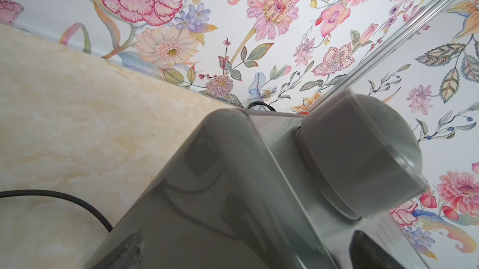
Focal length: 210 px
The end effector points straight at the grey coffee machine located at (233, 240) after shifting 0.7 centimetres to the left and 0.2 centimetres up.
